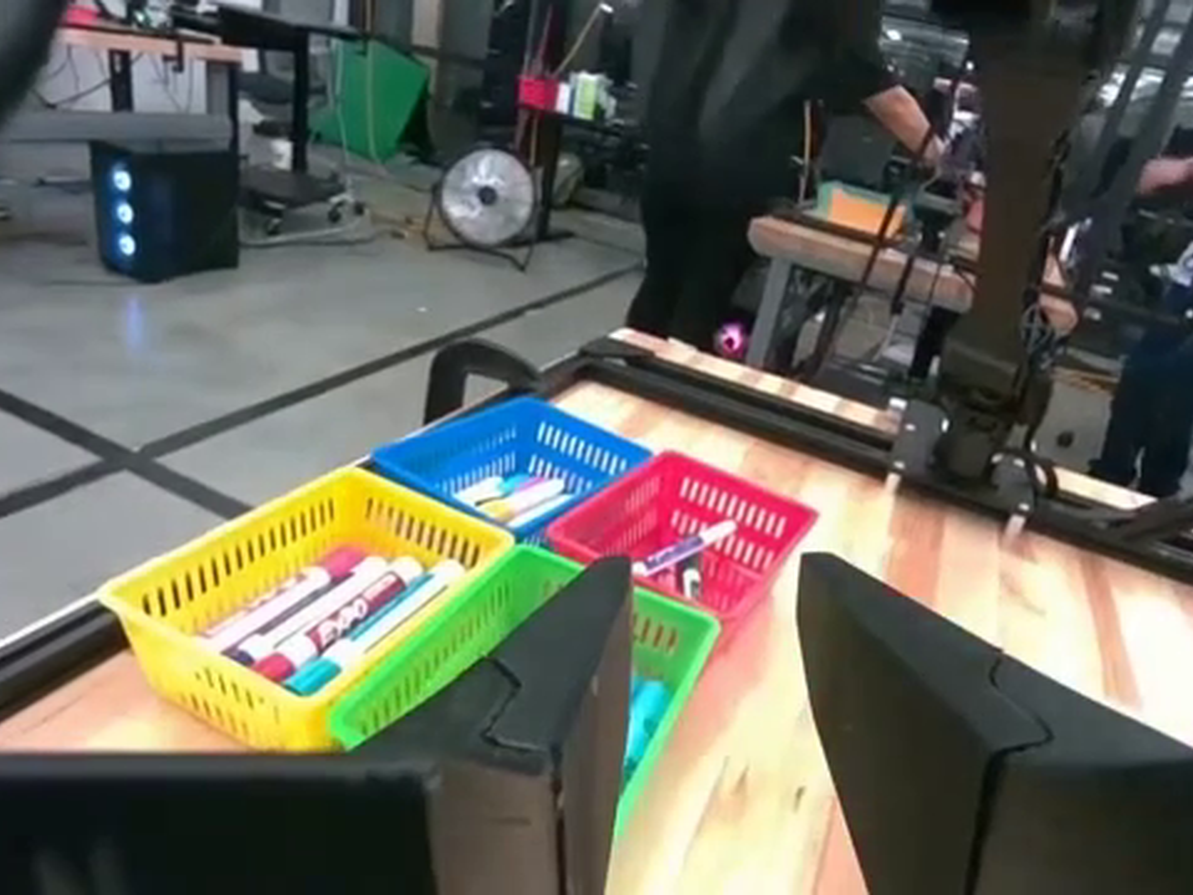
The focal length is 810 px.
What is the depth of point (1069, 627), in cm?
55.7
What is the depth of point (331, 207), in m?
4.54
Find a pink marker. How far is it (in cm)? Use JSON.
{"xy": [304, 647], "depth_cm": 36.6}
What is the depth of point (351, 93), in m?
5.12
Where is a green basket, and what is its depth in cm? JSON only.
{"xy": [503, 597], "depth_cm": 39.5}
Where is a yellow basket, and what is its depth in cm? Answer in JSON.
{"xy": [354, 508], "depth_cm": 44.7}
